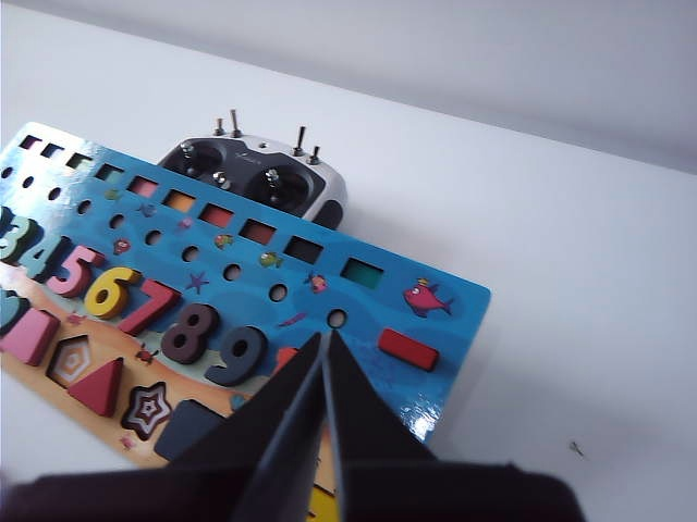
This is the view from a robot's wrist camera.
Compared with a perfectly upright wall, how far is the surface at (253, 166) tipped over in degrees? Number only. 85
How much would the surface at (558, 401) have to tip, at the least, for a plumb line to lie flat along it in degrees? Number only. 90
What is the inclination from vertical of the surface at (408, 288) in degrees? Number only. 70
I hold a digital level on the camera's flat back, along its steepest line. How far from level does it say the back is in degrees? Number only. 42
